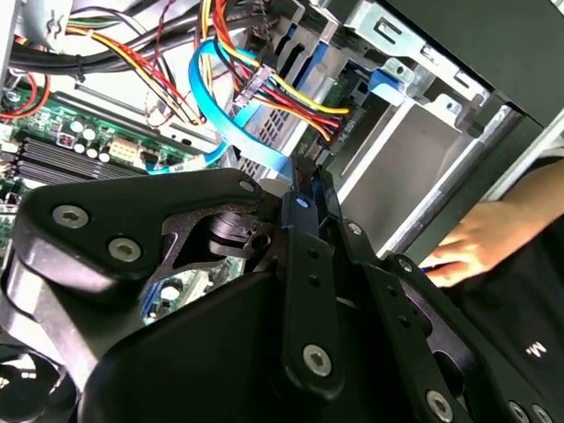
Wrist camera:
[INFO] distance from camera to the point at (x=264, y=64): 0.135 m
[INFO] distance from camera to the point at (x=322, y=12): 0.137 m
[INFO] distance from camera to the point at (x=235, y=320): 0.074 m
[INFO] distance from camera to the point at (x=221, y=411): 0.057 m
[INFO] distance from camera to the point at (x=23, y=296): 0.072 m
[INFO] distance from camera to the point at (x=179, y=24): 0.207 m
